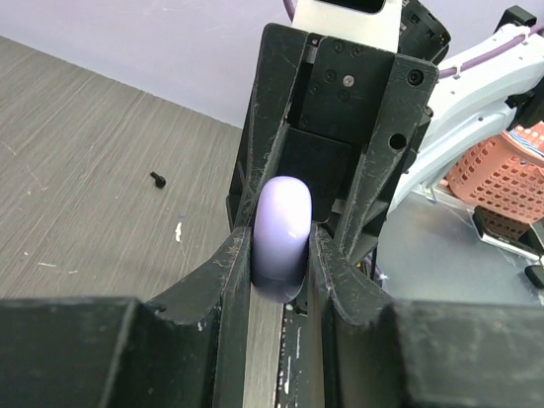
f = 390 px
Q: Range to the lilac oval charging case located at (283, 208)?
A) 13.6 cm
B) 27.9 cm
A: A
Q: What length does the lilac oval charging case located at (283, 208) have?
A) 2.0 cm
B) 4.5 cm
A: B
Q: What width must the gripper clear to close on the lilac oval charging case located at (283, 208)?
A) 9.3 cm
B) 1.9 cm
C) 4.2 cm
D) 0.9 cm
A: B
